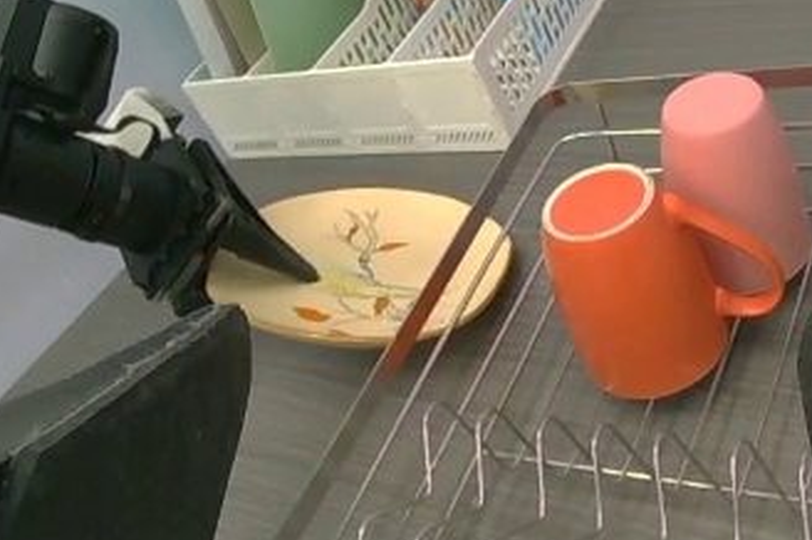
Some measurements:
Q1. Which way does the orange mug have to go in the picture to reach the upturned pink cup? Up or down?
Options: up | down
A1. up

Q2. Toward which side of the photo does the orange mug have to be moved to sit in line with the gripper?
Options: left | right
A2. left

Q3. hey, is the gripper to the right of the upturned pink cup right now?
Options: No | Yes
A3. No

